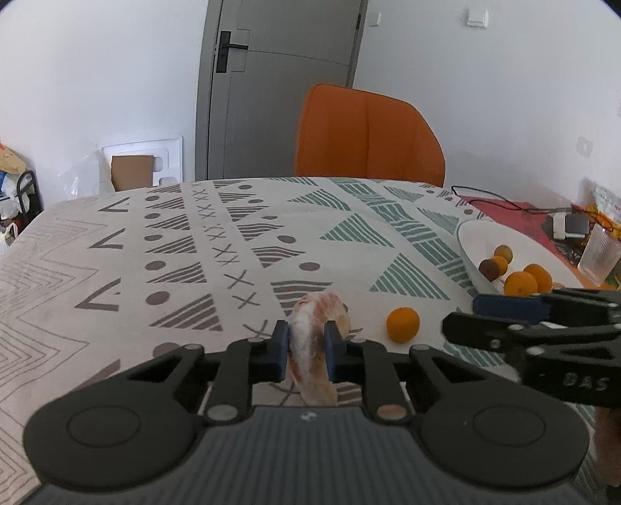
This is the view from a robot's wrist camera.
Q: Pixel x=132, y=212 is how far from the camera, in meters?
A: Roughly 0.288 m from the viewpoint.
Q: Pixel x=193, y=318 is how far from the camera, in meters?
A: Roughly 0.183 m from the viewpoint.
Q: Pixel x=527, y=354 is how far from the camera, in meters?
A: Roughly 0.092 m from the viewpoint.
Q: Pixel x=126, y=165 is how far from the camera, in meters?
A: Roughly 1.234 m from the viewpoint.
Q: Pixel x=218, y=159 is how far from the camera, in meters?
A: Roughly 1.484 m from the viewpoint.
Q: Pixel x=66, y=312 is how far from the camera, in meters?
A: Roughly 0.159 m from the viewpoint.
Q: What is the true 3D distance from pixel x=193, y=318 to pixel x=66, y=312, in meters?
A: My estimate is 0.107 m.
